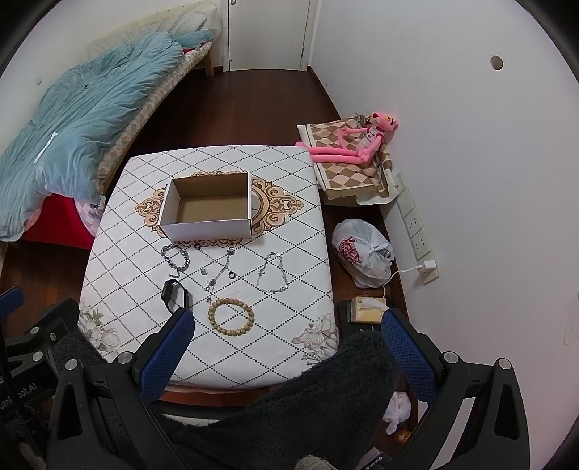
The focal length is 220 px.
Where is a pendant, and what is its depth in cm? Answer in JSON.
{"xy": [219, 274], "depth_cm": 41.7}
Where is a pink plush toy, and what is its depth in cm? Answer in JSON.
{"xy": [372, 146], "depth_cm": 78.7}
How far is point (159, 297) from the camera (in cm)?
38.3
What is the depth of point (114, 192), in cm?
48.4
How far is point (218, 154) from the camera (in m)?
0.57
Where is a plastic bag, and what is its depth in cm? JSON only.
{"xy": [364, 253], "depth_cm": 77.1}
